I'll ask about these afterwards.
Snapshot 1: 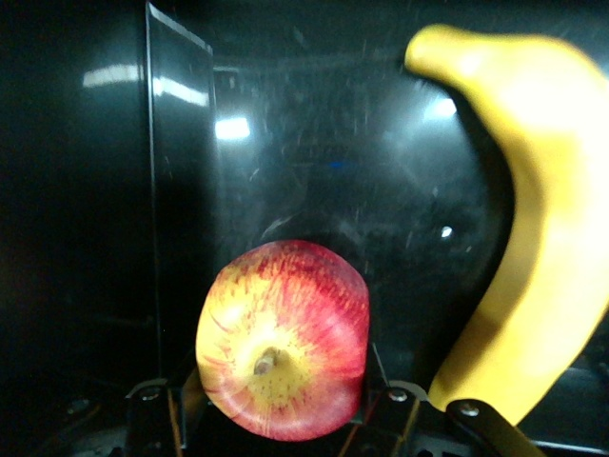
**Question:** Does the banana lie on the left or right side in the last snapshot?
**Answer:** right

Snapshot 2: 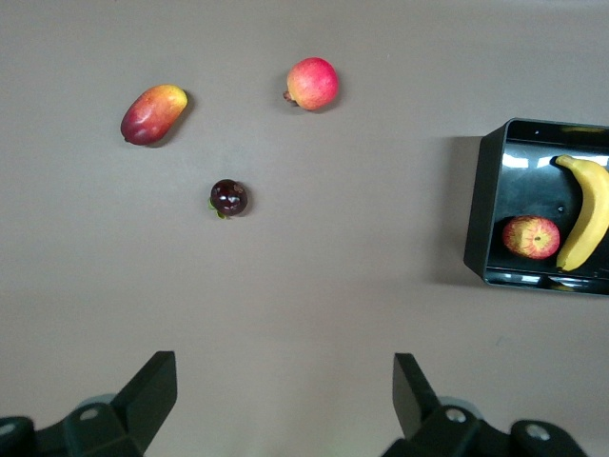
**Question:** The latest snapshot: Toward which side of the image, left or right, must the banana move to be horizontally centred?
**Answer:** left

